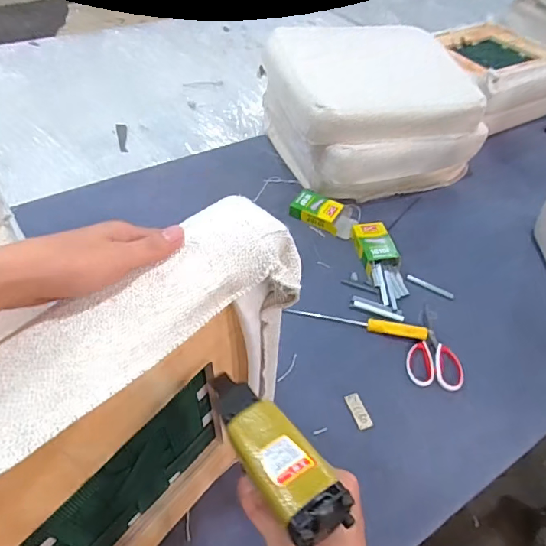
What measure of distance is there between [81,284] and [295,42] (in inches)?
39.64

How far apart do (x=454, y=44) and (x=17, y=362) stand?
5.106 ft

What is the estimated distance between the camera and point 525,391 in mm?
820

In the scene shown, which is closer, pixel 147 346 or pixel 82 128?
pixel 147 346

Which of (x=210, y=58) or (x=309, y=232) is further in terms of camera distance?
(x=210, y=58)

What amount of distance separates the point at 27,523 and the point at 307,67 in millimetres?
1002

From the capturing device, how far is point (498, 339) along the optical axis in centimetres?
87.9

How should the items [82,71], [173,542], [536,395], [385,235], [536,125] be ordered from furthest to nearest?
[82,71] → [536,125] → [385,235] → [536,395] → [173,542]

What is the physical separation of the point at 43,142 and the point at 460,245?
1222 millimetres

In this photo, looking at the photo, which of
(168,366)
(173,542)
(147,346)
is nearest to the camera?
(147,346)

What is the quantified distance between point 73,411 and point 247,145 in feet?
3.376

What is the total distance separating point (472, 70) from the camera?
1.327 meters

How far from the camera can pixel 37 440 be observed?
0.267 m

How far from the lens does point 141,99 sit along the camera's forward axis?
157.6 cm

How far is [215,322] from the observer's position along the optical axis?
15.28 inches

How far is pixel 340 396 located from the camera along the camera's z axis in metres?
0.780

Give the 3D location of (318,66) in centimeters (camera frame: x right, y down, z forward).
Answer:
(10.6, -47.9, 103.5)

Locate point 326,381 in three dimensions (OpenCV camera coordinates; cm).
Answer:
(9.5, 19.4, 79.4)

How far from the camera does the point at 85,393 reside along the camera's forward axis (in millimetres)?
291

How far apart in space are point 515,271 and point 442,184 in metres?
0.317

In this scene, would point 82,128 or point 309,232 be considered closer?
point 309,232

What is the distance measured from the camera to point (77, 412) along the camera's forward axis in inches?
11.15

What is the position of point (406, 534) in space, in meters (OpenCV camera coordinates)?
(0.201, 0.394, 0.671)
